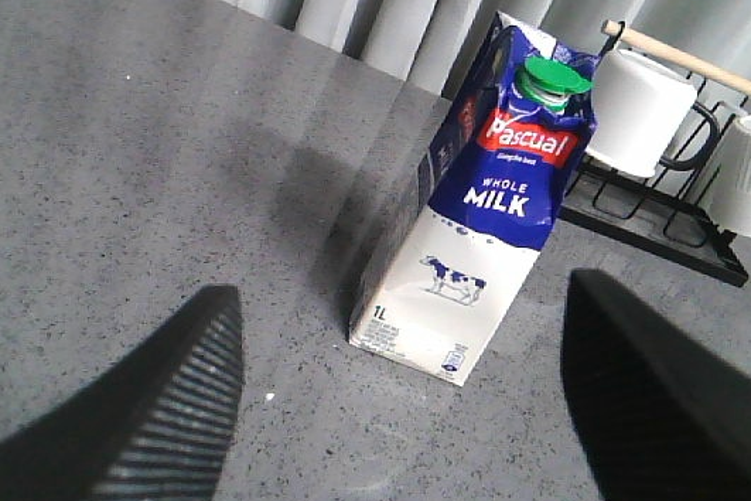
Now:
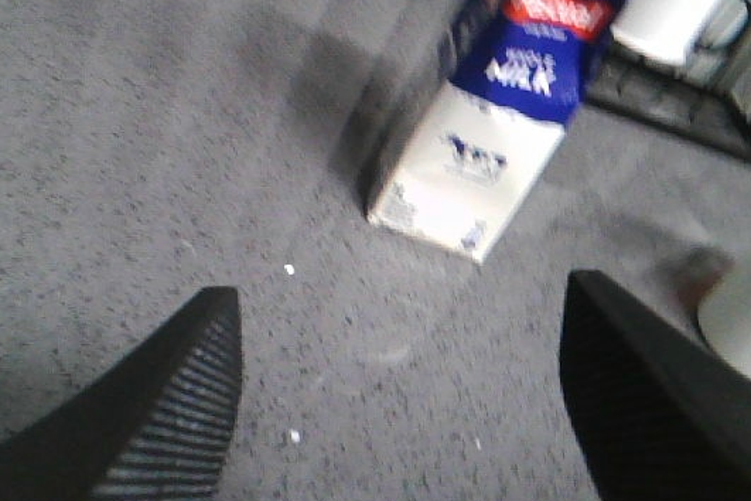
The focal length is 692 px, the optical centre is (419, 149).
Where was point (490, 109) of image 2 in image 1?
[467, 231]
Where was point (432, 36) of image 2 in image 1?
[412, 149]
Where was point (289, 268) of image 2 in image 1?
[269, 395]
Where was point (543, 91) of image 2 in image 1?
[517, 212]
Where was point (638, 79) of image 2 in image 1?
[611, 192]
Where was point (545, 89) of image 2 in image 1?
[518, 210]
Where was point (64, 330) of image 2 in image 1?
hidden
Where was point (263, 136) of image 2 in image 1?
[247, 254]
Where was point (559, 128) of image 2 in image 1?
[534, 251]
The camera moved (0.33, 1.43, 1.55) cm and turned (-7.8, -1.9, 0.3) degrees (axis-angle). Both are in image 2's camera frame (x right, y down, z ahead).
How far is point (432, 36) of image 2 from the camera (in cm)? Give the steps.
In image 1: (412, 149)
Lens distortion: small
Corrected for the turn = (412, 149) rotated by (7.8, 1.9, -0.3) degrees = (435, 54)
Disparity in y = 54 - 36 = 18 px
Pixels from centre = 54 - 149 = -95 px
Depth = (focal length * move down - pixels from centre * move ahead) / disparity = (692 * 1.43 - (-95) * 1.55) / 18 = (989.56 - (-147.25)) / 18 = 1136.81 / 18 = 63.2 cm
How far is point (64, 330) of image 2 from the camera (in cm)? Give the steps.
In image 1: hidden, so can't triangulate
Depth ≈ 28.5 cm
